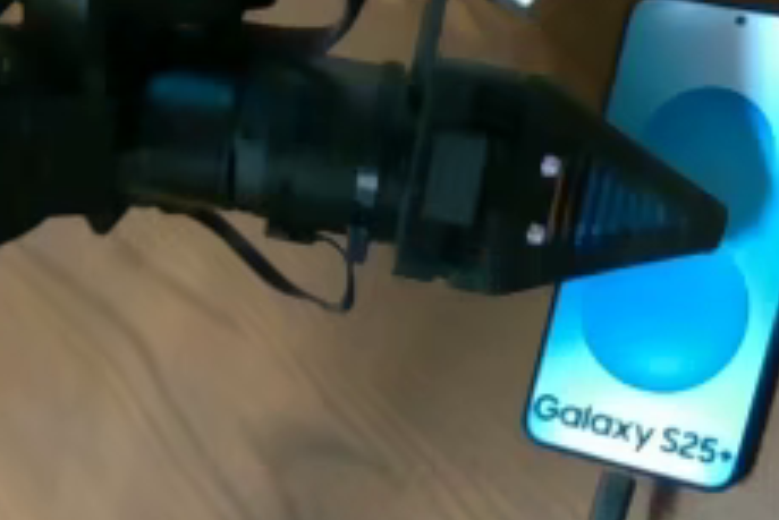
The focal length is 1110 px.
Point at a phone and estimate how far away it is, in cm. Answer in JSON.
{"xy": [739, 73], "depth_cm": 37.2}
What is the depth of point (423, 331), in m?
0.484
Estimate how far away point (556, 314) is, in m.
0.407
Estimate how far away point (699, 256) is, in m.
0.375
